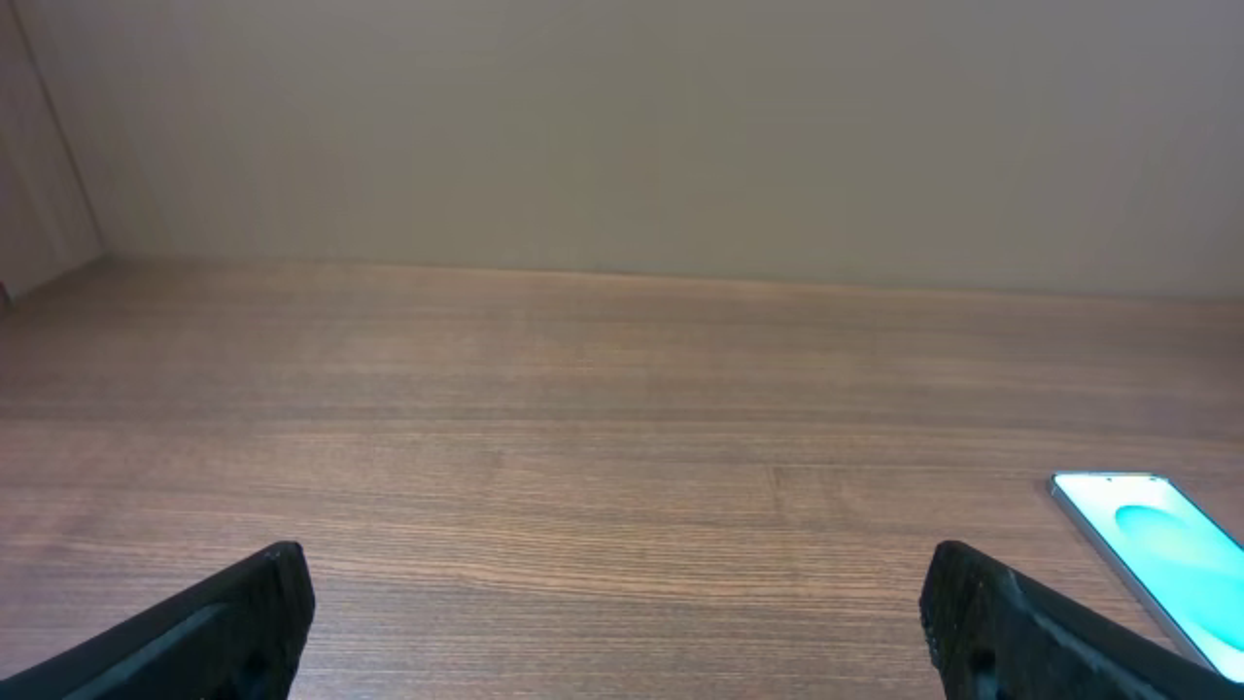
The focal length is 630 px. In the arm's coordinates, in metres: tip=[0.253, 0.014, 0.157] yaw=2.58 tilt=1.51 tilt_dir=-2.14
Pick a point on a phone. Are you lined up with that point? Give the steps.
Phone: at (1176, 560)
Spot straight below the gripper: below the picture
Gap right in the picture ≈ 0.294 m
Gap up in the picture ≈ 0.160 m
Picture right, in the arm's axes = (cos(yaw), sin(yaw)) = (cos(2.58), sin(2.58)) = (-0.846, 0.533)
Picture up, in the arm's axes = (-sin(yaw), cos(yaw)) = (-0.533, -0.846)
Move = gap right × picture right + gap up × picture up = 0.294 × (-0.846, 0.533) + 0.160 × (-0.533, -0.846) = (-0.334, 0.021) m
New position = tip + move = (0.253, 0.014) + (-0.334, 0.021) = (-0.081, 0.035) m
Distance to move = √((-0.334)² + 0.021²) = 0.335 m
Lined up (within 0.02 m)? 0.335 ≥ 0.02, so no
